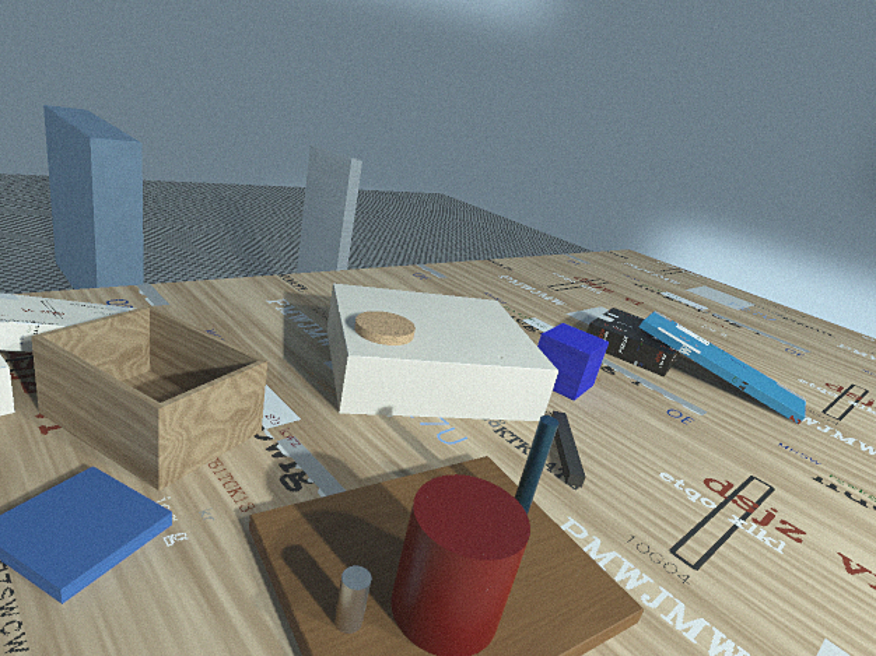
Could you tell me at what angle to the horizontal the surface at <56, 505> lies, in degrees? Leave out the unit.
0
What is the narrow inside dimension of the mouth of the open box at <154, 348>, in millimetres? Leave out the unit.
59
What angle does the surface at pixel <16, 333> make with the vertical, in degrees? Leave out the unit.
0
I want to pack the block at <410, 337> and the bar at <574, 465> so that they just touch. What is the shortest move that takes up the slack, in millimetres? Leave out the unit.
6
